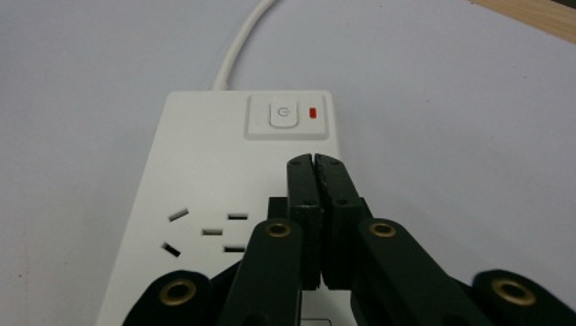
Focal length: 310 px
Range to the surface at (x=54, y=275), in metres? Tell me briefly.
0.130 m, roughly.
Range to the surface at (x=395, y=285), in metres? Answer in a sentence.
I'd estimate 0.054 m.
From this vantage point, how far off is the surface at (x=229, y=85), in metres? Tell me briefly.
Around 0.193 m.
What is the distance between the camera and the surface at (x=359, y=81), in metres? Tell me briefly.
Estimated at 0.195 m.
